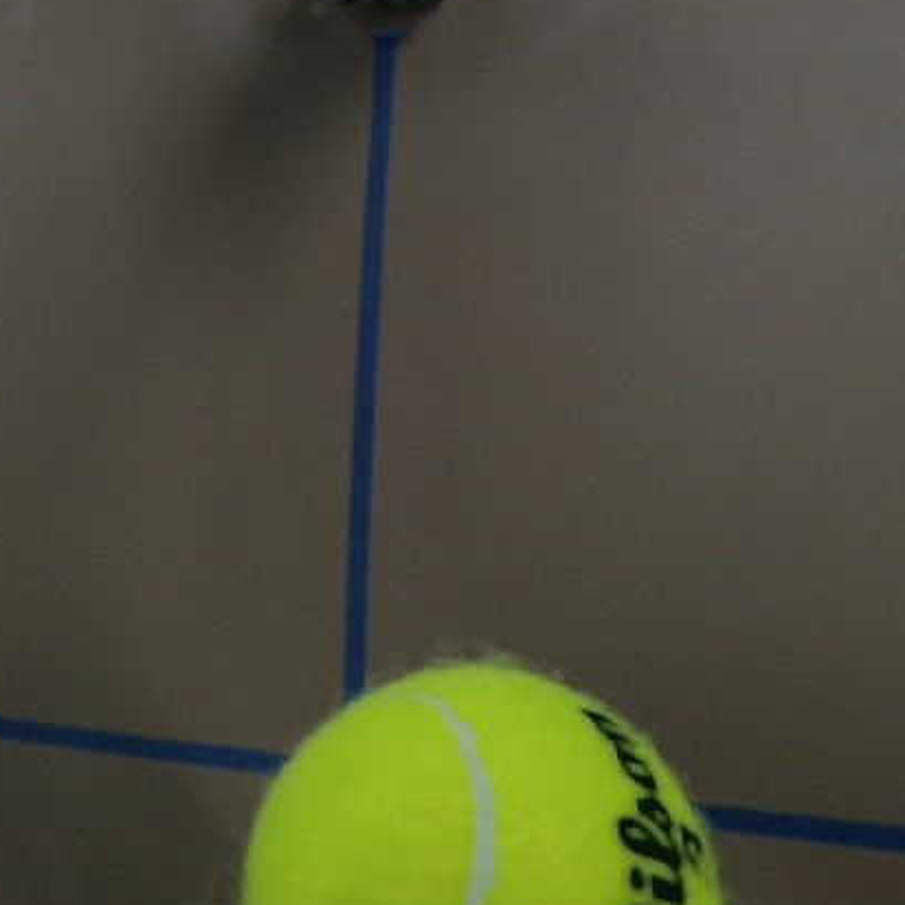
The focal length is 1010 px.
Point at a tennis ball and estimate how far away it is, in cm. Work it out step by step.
Position in the image: (473, 800)
Endpoints: (266, 798), (686, 798)
Span in the image = 686 - 266 = 420 px
Real span ≈ 6.7 cm
Distance = focal length × real span / span in the image = 1010 × 6.7 / 420 = 16.1 cm
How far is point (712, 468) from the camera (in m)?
0.433
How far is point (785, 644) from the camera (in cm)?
41.7
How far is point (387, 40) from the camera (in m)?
0.496
